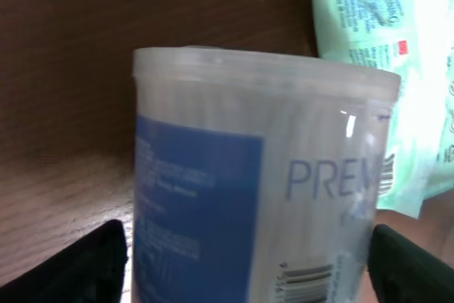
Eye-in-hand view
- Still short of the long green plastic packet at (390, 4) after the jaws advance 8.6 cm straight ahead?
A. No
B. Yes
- A.
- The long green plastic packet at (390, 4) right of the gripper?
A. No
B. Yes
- B.
